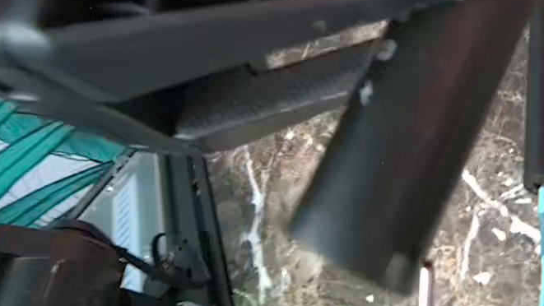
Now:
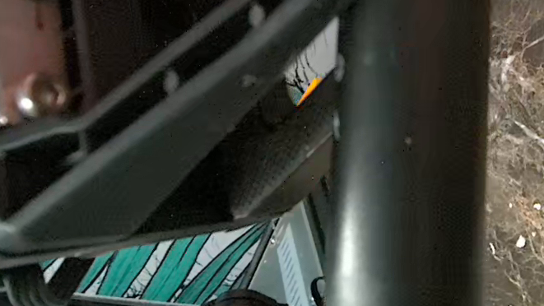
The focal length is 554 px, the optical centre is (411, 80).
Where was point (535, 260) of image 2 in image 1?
hidden
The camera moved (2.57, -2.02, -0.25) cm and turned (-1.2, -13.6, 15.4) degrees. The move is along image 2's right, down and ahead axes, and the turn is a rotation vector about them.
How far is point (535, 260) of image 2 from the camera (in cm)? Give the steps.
In image 1: hidden, so can't triangulate
Estimated depth ≈ 32.1 cm
